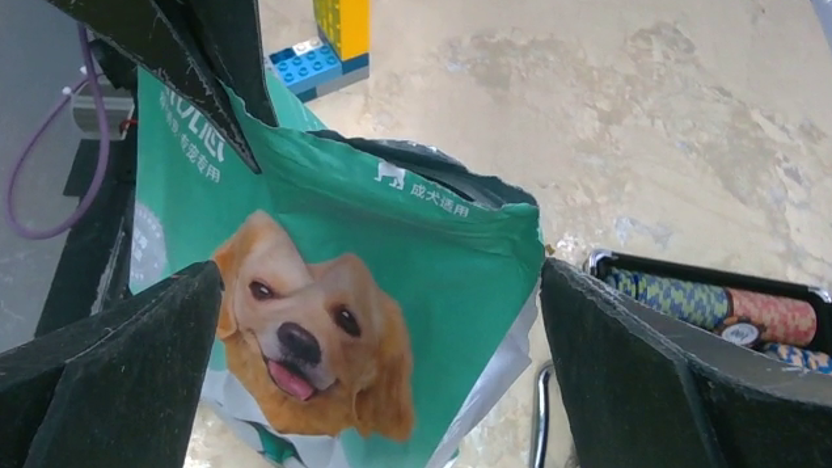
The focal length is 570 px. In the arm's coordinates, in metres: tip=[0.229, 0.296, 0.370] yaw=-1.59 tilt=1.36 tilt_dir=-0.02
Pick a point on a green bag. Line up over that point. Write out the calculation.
Green bag: pixel (378, 260)
Spot straight below the gripper: (371, 378)
Error right in the picture ≈ 0.001 m
Error up in the picture ≈ 0.027 m
Picture right, in the arm's axes = (cos(yaw), sin(yaw)) = (cos(-1.59), sin(-1.59)) = (-0.019, -1.000)
Picture up, in the arm's axes = (-sin(yaw), cos(yaw)) = (1.000, -0.019)
Move = error right * picture right + error up * picture up = 0.001 * (-0.019, -1.000) + 0.027 * (1.000, -0.019) = (0.027, -0.002) m
Target = tip + move = (0.229, 0.296) + (0.027, -0.002) = (0.256, 0.294) m
Length of the move = sqrt(0.027^2 + (-0.002)^2) = 0.027 m
Lined up before moving (within 0.02 m)? 0.027 >= 0.02, so no
